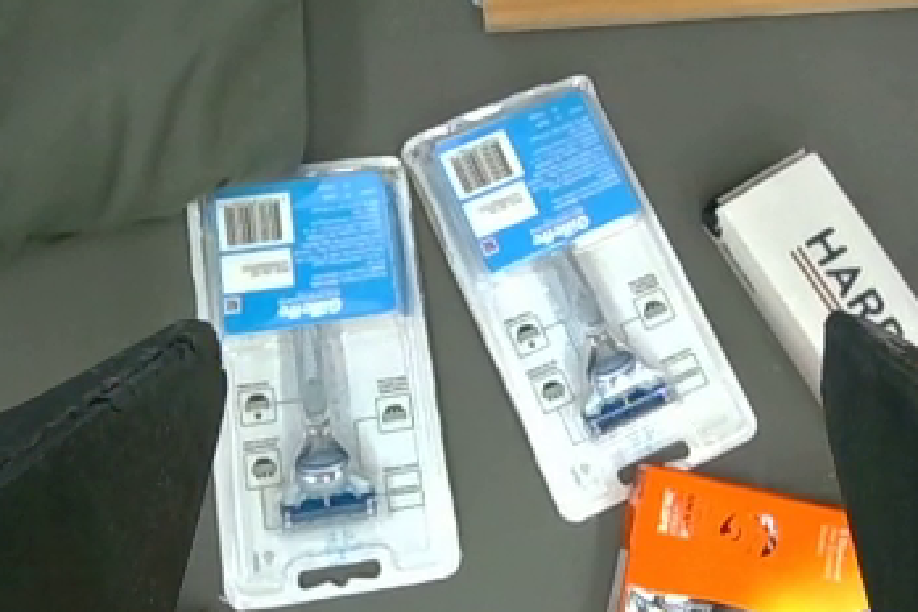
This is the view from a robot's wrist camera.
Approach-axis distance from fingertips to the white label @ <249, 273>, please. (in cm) The white label @ <249, 273>: 19.8 cm.
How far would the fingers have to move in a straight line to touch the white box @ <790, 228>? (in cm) About 35.8 cm.
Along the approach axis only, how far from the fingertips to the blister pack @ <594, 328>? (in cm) Around 18.6 cm to go.
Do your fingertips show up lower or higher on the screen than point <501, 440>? In the image, the fingertips appear higher than point <501, 440>.
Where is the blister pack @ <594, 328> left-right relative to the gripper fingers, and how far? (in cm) About 3.6 cm to the right.
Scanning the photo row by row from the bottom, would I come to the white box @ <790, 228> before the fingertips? No.
